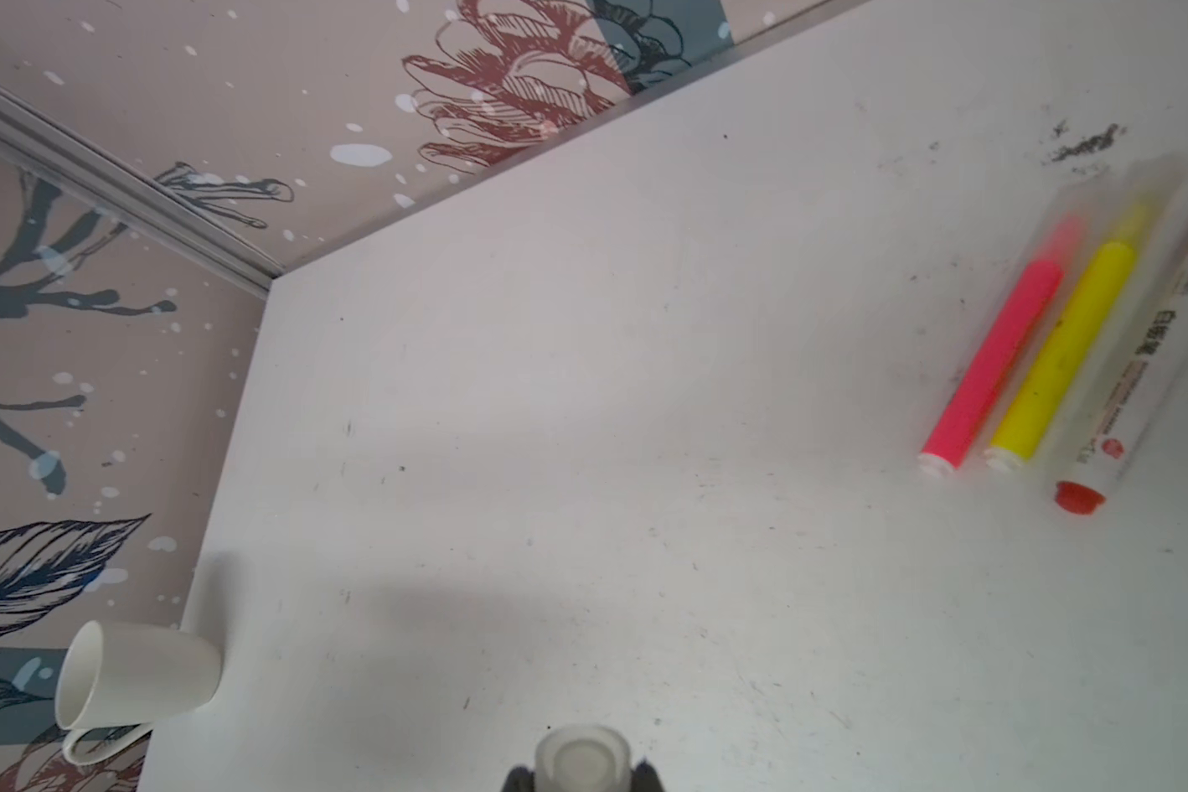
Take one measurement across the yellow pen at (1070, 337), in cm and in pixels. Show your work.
True size ≈ 13.7 cm
Opposite edges: (1000, 469), (1159, 173)
Apparent size = √((1159 − 1000)² + (469 − 173)²) = 336 px
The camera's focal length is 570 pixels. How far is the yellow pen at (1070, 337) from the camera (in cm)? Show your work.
Distance from the camera = focal length × true size / apparent size = 570 × 13.7 / 336 = 23.2 cm
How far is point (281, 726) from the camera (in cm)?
47.3
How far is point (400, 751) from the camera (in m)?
0.393
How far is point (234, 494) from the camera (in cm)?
62.5
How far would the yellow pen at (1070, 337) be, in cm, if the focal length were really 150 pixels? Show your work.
Distance from the camera = focal length × true size / apparent size = 150 × 13.7 / 336 = 6.1 cm
